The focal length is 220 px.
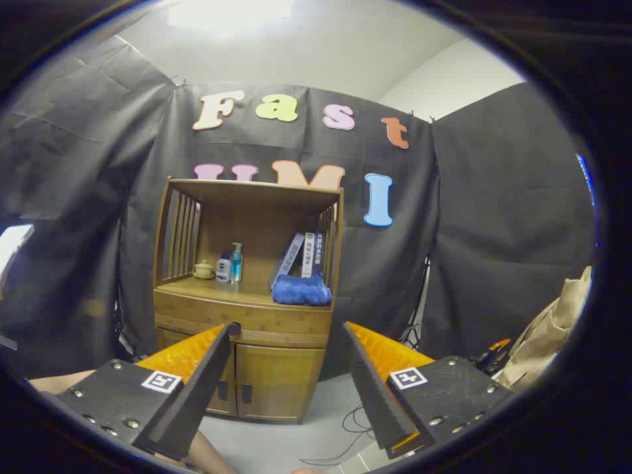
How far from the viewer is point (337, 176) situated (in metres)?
1.056

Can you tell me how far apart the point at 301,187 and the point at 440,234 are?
0.914 m

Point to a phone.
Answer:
(6, 257)

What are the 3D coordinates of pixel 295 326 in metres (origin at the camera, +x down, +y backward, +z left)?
(0.291, -0.558, 0.053)

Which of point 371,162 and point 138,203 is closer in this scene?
point 138,203

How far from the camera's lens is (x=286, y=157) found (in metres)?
1.016

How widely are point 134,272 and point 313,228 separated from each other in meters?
0.905

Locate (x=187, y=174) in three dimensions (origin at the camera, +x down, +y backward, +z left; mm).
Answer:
(-374, -900, 627)

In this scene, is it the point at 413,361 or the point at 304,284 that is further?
the point at 304,284

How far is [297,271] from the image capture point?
0.854m

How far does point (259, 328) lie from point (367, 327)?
68.6cm

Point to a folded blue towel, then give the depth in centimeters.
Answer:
(301, 291), 59.4 centimeters

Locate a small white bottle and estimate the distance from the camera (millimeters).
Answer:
(222, 268), 815 millimeters

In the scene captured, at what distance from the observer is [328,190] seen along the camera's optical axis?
0.651 meters

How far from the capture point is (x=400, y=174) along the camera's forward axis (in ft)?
3.716

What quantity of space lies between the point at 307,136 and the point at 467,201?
3.150ft

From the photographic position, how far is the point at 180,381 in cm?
5.4

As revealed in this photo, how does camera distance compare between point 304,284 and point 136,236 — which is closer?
point 304,284

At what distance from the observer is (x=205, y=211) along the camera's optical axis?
2.993 ft

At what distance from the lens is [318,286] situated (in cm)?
64.6
